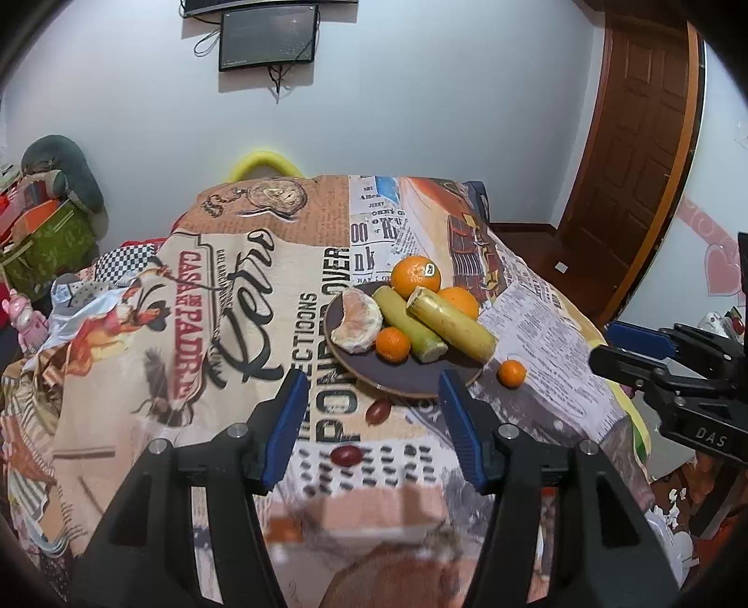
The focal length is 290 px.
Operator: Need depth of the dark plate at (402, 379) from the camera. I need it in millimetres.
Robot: 286
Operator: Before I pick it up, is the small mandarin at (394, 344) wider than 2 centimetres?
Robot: Yes.
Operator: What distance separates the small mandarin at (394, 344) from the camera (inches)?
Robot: 11.5
